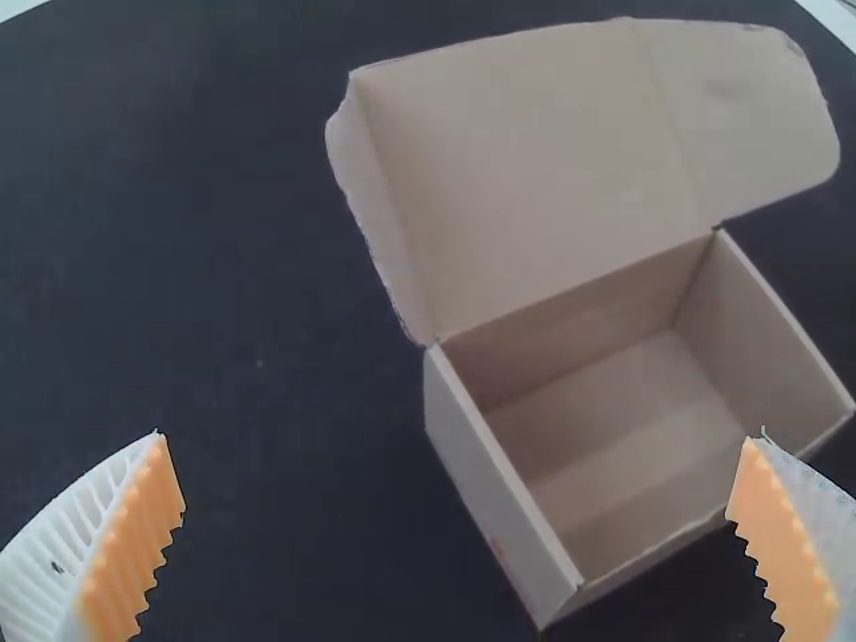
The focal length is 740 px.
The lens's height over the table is 0.36 m.
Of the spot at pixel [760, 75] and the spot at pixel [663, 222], the spot at pixel [663, 222] is lower.
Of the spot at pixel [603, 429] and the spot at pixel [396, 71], the spot at pixel [603, 429] is lower.
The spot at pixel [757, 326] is 0.07 m above the table.
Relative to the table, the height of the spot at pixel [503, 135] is 0.14 m.
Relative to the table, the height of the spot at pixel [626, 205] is 0.11 m.
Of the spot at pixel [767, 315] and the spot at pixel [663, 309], the spot at pixel [663, 309] is lower.
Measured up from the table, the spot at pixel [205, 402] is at 0.00 m.
